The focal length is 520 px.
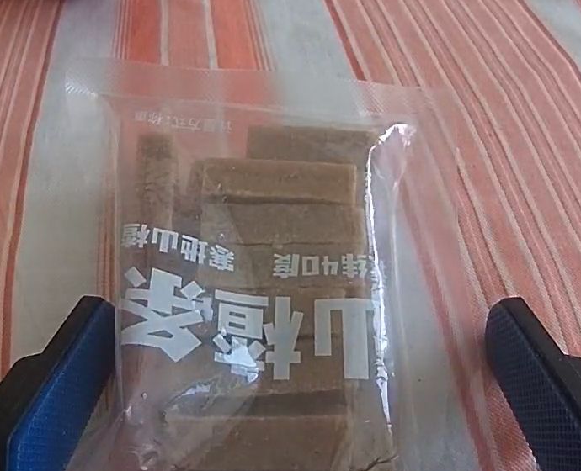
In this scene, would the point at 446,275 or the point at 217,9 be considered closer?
the point at 446,275

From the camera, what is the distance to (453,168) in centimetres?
14.3

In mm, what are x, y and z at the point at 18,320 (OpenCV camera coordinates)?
(-71, 24, 122)

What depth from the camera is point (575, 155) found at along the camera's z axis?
5.67 inches

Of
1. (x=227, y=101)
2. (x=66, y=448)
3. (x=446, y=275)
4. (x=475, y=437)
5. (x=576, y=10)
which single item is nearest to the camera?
(x=66, y=448)

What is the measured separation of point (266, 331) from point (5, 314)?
0.07 metres

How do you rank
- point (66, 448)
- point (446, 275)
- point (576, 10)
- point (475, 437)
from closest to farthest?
point (66, 448) < point (475, 437) < point (446, 275) < point (576, 10)

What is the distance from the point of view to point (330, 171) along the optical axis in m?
0.11

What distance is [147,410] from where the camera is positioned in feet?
0.30

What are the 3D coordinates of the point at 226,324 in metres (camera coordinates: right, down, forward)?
(-0.012, 0.017, 0.098)

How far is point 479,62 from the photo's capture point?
16.5 centimetres

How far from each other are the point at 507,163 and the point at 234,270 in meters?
0.09

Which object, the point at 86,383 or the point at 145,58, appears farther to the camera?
the point at 145,58

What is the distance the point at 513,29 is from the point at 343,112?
0.08m

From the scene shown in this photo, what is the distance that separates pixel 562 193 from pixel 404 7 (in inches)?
3.70

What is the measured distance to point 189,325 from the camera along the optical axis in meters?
0.10

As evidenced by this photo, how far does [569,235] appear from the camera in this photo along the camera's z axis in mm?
130

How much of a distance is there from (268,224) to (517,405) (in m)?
0.07

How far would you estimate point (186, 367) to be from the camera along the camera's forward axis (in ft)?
0.31

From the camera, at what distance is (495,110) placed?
0.504 feet

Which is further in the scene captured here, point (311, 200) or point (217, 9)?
point (217, 9)

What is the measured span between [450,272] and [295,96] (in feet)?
0.24

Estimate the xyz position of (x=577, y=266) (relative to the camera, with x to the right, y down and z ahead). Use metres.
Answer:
(0.077, 0.010, 0.125)
